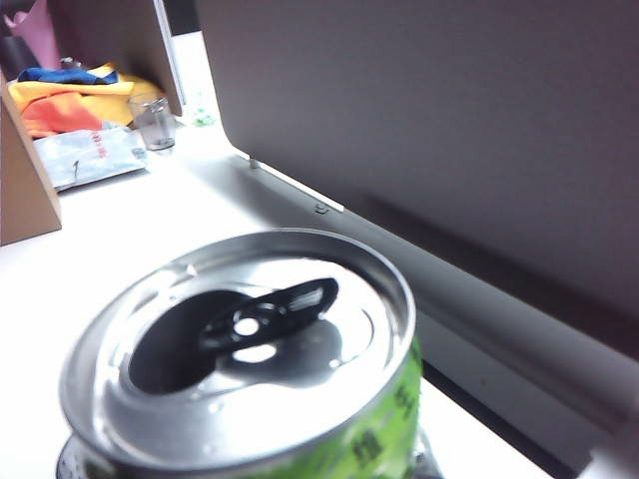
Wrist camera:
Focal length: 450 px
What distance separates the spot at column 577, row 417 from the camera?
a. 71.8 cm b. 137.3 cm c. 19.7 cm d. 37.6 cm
d.
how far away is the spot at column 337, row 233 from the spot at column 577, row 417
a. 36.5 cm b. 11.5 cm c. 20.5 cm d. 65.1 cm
a.
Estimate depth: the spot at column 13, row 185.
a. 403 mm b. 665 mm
b.
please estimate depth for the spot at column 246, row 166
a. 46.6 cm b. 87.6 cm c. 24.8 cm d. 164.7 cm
b.
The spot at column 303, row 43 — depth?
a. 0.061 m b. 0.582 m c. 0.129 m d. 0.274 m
b.
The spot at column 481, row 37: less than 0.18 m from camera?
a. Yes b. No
b.
